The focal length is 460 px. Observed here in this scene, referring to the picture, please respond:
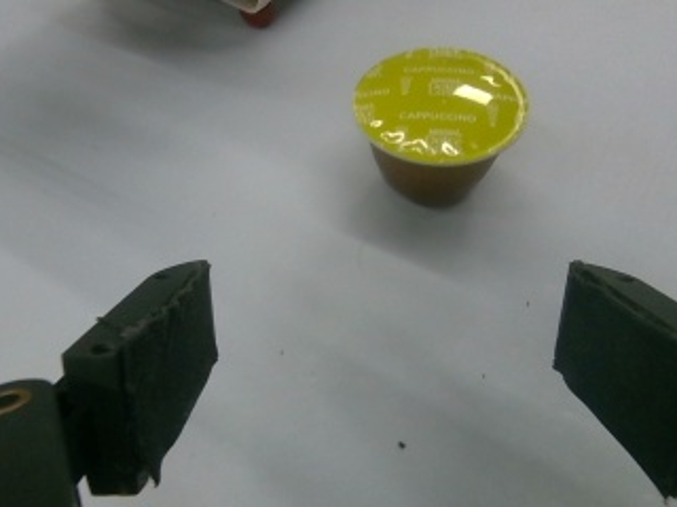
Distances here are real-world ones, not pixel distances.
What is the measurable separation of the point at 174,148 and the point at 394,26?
0.403 feet

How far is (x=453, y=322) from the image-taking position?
0.141 meters

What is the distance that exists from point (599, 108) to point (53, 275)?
21.8 centimetres

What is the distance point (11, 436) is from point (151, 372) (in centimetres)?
1.9

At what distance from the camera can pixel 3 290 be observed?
157 millimetres

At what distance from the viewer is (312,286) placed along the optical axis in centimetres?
15.1

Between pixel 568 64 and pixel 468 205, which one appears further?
pixel 568 64

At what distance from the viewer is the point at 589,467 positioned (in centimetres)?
11.7

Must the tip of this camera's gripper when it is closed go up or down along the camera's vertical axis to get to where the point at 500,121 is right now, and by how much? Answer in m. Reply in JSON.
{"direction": "up", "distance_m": 0.045}

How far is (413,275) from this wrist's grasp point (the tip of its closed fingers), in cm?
4.1

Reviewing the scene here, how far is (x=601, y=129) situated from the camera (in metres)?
0.180

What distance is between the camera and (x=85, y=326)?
0.486 ft

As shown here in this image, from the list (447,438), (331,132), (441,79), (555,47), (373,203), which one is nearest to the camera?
(447,438)

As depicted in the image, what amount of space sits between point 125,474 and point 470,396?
93 millimetres

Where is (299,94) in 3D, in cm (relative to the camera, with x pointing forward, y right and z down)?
(20.2, -1.7, -7.0)

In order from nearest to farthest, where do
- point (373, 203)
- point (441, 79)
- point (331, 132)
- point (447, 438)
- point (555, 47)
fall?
point (447, 438) → point (441, 79) → point (373, 203) → point (331, 132) → point (555, 47)

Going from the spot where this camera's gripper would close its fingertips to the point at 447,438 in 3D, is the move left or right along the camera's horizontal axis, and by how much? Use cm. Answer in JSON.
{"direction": "right", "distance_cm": 2.0}

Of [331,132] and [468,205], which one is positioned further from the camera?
[331,132]

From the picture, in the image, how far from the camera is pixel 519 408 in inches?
4.97

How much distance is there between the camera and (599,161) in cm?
17.2

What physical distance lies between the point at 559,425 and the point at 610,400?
0.052m

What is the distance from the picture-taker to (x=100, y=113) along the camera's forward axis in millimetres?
204

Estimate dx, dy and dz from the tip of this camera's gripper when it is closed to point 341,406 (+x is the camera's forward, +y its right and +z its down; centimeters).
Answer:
(1.7, -0.9, 3.7)

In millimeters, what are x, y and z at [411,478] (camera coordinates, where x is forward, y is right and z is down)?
(119, 19, 59)

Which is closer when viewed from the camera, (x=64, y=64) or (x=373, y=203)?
(x=373, y=203)

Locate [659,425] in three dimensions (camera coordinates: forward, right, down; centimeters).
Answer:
(6.8, 4.8, 2.6)

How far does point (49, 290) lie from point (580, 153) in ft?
0.650
